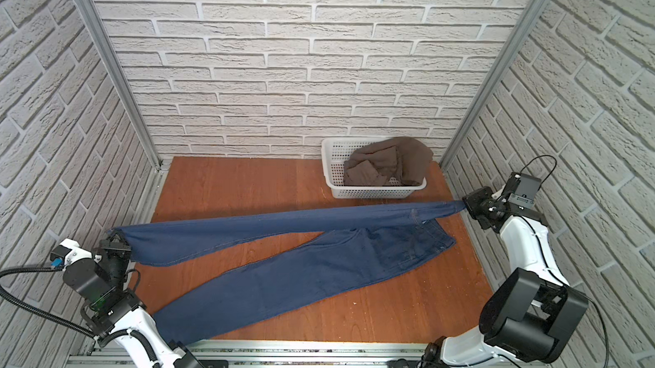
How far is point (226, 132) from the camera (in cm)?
117.2
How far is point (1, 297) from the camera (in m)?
0.513
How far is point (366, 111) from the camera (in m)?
1.108
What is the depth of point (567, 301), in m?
0.433
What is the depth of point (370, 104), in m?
1.087
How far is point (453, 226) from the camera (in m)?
1.061
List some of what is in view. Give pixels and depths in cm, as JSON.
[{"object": "brown trousers", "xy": [399, 161], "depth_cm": 113.9}]
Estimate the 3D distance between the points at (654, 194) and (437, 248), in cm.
50.1
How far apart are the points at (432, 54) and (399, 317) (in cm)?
80.6
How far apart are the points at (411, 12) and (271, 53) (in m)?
0.414
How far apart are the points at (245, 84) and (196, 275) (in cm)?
64.4
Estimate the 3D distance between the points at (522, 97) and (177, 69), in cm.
105.2
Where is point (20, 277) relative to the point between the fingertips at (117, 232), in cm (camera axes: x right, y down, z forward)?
-12.4, 7.5, -13.4
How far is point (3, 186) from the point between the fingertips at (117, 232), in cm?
24.0
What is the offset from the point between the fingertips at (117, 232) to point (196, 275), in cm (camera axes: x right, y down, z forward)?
14.3, 15.6, 17.8
